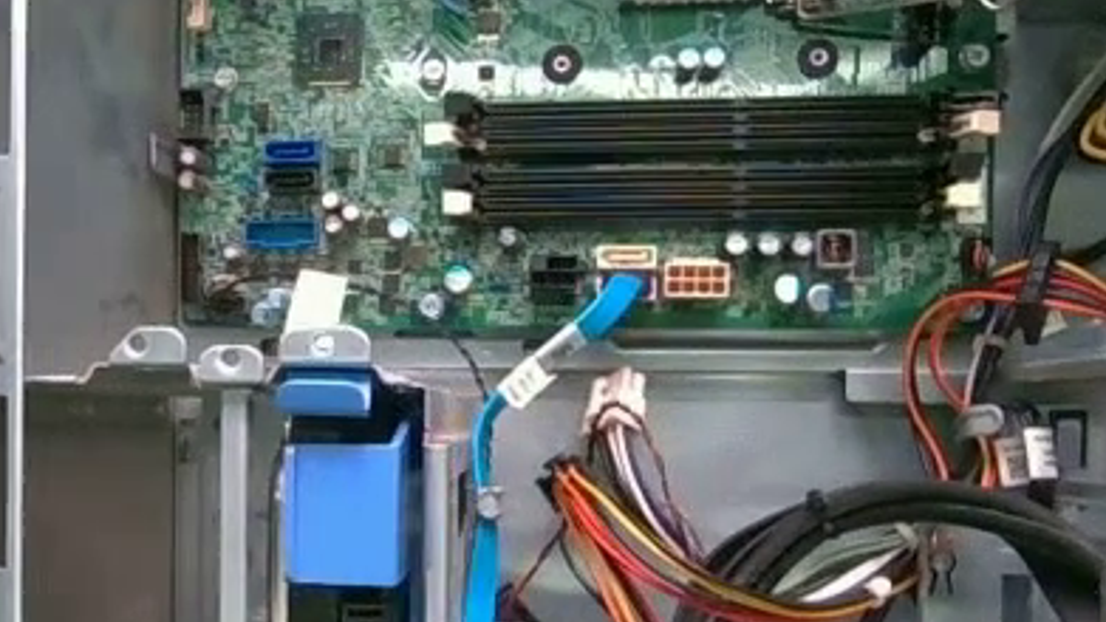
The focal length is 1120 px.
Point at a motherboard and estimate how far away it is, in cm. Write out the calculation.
Location: (558, 15)
Opposite edges: (182, 35), (997, 35)
Size in pixels = 997 - 182 = 815 px
Actual size ~ 25.0 cm
Depth = focal length * actual size / size in pixels = 1120 * 25.0 / 815 = 34.4 cm
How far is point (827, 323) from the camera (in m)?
0.338
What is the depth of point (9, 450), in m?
0.211
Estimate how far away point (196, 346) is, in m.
0.368
